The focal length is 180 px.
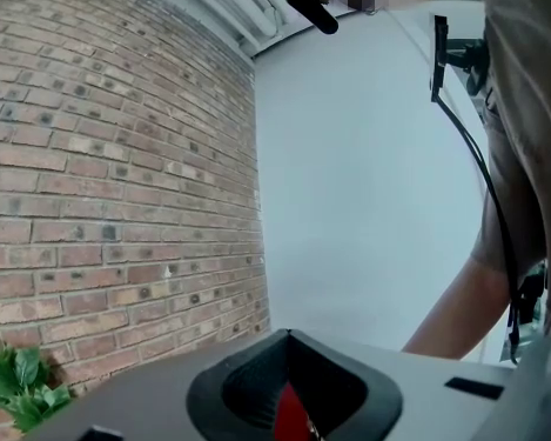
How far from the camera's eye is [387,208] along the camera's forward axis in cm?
66.6

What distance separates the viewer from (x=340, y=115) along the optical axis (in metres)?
0.813

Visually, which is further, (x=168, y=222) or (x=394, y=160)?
(x=394, y=160)

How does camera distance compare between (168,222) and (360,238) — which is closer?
(168,222)

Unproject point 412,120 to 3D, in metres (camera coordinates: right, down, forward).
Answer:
(0.600, -0.465, 0.628)

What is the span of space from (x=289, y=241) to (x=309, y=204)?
21.3cm

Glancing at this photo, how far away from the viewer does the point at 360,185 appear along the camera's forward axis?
0.736 meters

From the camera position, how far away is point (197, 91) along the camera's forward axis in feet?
2.359

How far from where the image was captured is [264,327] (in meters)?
0.850

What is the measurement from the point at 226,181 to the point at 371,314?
0.883m

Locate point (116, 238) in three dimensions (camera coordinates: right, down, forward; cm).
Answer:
(-44.0, 3.6, 40.0)

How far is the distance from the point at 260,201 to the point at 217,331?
0.691 meters

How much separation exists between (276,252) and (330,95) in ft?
2.940

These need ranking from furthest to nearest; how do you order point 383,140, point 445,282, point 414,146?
point 383,140 → point 414,146 → point 445,282

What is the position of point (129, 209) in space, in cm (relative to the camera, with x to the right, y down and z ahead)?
(-42.8, -4.2, 44.5)

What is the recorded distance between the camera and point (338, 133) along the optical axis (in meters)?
0.808

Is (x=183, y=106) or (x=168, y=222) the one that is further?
(x=183, y=106)

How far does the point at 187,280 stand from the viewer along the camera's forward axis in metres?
0.563

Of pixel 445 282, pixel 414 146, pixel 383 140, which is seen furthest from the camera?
pixel 383 140

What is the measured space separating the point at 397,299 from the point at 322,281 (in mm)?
341

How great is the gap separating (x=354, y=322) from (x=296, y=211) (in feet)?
1.968

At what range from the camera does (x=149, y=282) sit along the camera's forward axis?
17.86 inches

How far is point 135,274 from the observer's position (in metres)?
0.423
